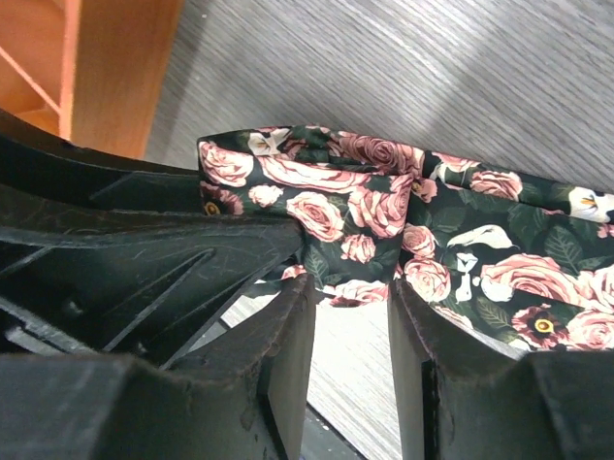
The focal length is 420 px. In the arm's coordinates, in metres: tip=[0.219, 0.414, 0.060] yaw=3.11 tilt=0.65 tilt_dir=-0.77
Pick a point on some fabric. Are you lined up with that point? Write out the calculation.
Fabric: pixel (562, 266)
Spot straight below the gripper: (372, 262)
Gap right in the image ≈ 0.065 m
Gap up in the image ≈ 0.006 m
Image right, in the arm's axes = (cos(yaw), sin(yaw)) = (cos(3.11), sin(3.11)) = (-1.000, 0.032)
Image up, in the arm's axes = (-sin(yaw), cos(yaw)) = (-0.032, -1.000)
Move = gap right × image right + gap up × image up = 0.065 × (-1.000, 0.032) + 0.006 × (-0.032, -1.000) = (-0.065, -0.004) m
Goal = tip + move = (0.219, 0.414) + (-0.065, -0.004) = (0.154, 0.410) m
Distance to move = √((-0.065)² + (-0.004)²) = 0.065 m
Lined up (within 0.02 m)? 0.065 ≥ 0.02, so no
